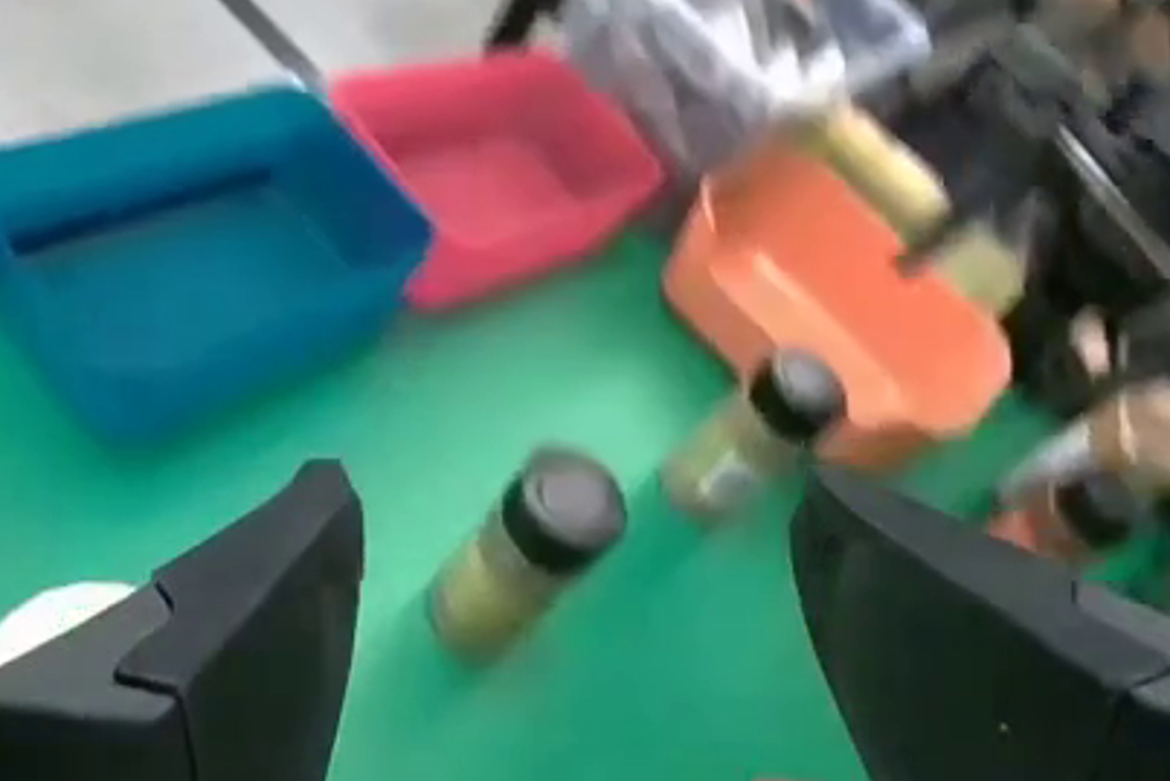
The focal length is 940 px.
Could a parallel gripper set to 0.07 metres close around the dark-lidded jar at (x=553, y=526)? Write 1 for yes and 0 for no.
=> 1
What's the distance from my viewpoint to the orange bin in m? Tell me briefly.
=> The orange bin appears at a camera distance of 0.668 metres.
